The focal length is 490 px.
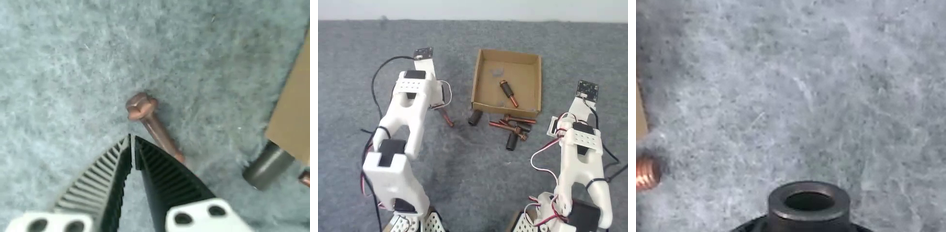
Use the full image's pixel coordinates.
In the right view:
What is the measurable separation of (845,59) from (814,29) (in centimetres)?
1.3

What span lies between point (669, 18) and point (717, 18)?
0.050 feet

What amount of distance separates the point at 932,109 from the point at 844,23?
0.038 m

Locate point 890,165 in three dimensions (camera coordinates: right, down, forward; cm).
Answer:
(3.0, 1.5, 14.8)

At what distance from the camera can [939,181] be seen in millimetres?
145

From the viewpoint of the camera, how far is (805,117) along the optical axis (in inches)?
6.03

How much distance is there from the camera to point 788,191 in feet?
0.397

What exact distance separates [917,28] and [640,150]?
94 mm

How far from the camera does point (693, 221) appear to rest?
15.7cm

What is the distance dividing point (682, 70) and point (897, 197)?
77 mm

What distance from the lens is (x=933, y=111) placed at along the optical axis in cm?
14.7

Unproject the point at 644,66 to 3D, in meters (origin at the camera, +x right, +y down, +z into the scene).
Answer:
(-0.045, -0.015, 0.162)

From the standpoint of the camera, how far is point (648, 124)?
0.161 m

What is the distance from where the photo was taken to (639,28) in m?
0.163

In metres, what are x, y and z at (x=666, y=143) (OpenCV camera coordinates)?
(-0.039, 0.009, 0.160)

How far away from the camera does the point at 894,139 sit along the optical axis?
0.486ft

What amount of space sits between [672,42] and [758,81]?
0.097 ft

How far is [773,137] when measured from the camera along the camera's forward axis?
154 millimetres
